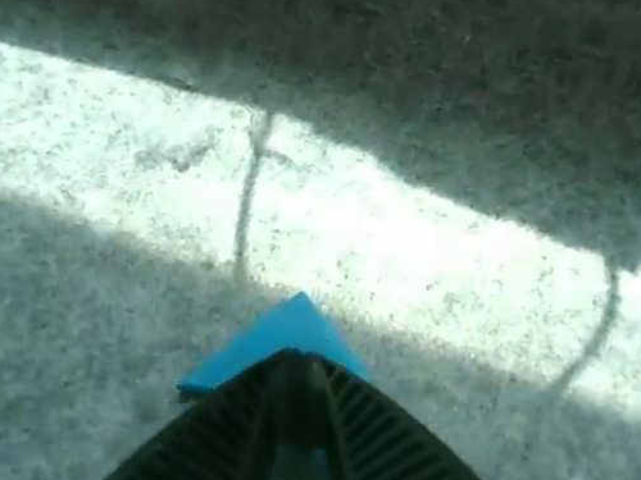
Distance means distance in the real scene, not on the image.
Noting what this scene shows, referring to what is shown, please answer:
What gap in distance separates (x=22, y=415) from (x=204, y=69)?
0.334 ft

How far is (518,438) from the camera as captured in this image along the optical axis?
121mm

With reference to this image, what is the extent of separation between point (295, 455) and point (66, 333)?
0.058 meters

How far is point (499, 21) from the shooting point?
18.0 cm

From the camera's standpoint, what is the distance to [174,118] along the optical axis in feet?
0.527

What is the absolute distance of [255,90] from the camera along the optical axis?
0.166 m

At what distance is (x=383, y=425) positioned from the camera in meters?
0.100

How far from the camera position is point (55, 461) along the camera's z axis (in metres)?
0.119

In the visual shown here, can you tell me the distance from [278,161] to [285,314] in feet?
0.147

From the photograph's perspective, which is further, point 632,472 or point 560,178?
point 560,178

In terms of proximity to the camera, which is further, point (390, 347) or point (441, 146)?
point (441, 146)

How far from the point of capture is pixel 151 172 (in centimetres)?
15.2

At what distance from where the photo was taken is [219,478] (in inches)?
3.47

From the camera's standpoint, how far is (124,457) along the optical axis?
11.9 cm

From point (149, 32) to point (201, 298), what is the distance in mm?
89

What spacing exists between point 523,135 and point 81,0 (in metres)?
0.138

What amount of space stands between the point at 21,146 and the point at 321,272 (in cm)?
8.6

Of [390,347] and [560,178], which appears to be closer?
[390,347]

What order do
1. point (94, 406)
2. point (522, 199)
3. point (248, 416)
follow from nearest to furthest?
point (248, 416)
point (94, 406)
point (522, 199)

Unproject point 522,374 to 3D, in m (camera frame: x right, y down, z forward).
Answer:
(0.045, 0.030, 0.127)

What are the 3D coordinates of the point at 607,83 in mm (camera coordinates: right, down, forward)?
(84, -46, 168)

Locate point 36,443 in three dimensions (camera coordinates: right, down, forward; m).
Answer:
(-0.058, 0.042, 0.120)

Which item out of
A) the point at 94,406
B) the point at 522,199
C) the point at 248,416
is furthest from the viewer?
the point at 522,199
